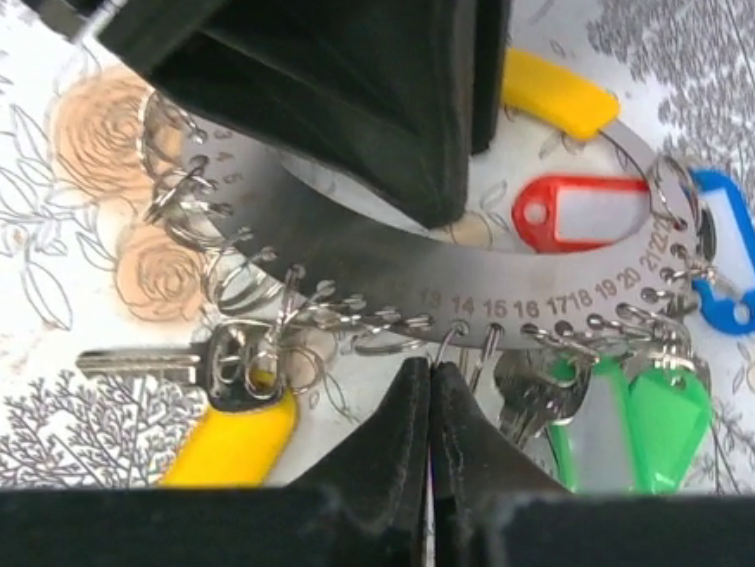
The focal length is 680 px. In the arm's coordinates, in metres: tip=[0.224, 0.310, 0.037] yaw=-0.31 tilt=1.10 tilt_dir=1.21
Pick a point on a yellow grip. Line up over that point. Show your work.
Yellow grip: at (541, 89)
Spot straight below the gripper: (422, 390)
Offset right in the image ≈ 0.032 m
Offset up in the image ≈ 0.083 m
Image right, in the arm's axes = (cos(yaw), sin(yaw)) = (cos(-0.31), sin(-0.31)) = (0.952, -0.305)
Image up, in the arm's axes = (-sin(yaw), cos(yaw)) = (0.305, 0.952)
Move = offset right × image right + offset up × image up = 0.032 × (0.952, -0.305) + 0.083 × (0.305, 0.952) = (0.056, 0.069) m
Target = tip + move = (0.224, 0.310) + (0.056, 0.069) = (0.280, 0.379) m
Distance to move = √(0.056² + 0.069²) = 0.089 m
Lined up before the move (within 0.02 m)? 0.089 ≥ 0.02, so no
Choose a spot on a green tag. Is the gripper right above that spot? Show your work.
Green tag: at (667, 400)
Spot straight below the gripper: (422, 390)
Offset right in the image ≈ 0.062 m
Offset up in the image ≈ -0.003 m
Image right, in the arm's axes = (cos(yaw), sin(yaw)) = (cos(-0.31), sin(-0.31)) = (0.952, -0.305)
Image up, in the arm's axes = (-sin(yaw), cos(yaw)) = (0.305, 0.952)
Move = offset right × image right + offset up × image up = 0.062 × (0.952, -0.305) + (-0.003) × (0.305, 0.952) = (0.058, -0.022) m
Target = tip + move = (0.224, 0.310) + (0.058, -0.022) = (0.282, 0.288) m
Distance to move = √(0.058² + (-0.022)²) = 0.062 m
Lined up (within 0.02 m)? 0.062 ≥ 0.02, so no
